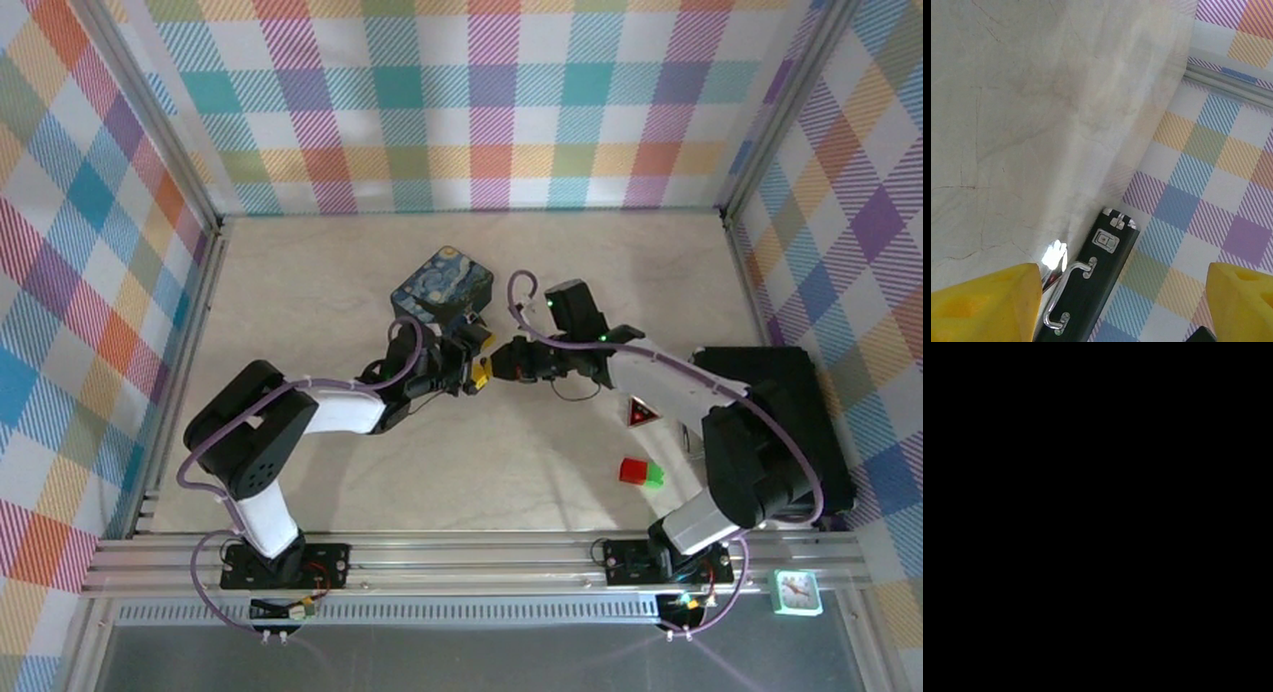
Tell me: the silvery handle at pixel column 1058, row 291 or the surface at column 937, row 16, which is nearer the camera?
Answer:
surface at column 937, row 16
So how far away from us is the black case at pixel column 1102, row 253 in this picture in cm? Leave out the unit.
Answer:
45.6
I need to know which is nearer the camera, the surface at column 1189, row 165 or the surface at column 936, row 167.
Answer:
surface at column 936, row 167
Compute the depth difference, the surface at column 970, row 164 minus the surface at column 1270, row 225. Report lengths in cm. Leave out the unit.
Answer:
-46.2
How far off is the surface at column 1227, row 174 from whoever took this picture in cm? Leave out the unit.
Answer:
65.9
